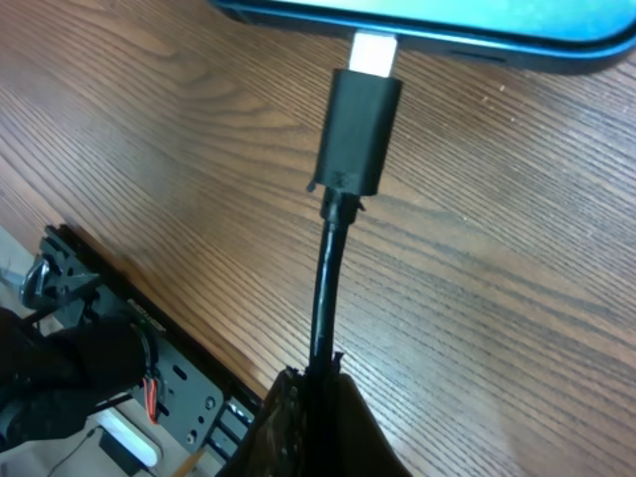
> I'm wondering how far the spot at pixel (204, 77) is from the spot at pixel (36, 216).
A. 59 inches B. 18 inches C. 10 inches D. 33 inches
C
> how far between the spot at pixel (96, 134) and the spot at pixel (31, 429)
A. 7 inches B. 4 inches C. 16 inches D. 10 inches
D
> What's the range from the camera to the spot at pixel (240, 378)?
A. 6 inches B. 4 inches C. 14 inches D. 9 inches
C
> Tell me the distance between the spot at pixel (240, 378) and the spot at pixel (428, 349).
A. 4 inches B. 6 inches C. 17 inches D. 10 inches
B
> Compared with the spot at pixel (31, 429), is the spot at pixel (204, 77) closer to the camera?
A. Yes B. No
B
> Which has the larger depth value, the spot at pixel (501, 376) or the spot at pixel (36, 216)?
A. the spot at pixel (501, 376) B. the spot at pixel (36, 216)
B
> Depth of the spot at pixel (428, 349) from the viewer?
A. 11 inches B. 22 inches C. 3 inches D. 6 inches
A
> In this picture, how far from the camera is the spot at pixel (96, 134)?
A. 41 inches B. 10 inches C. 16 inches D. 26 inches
C
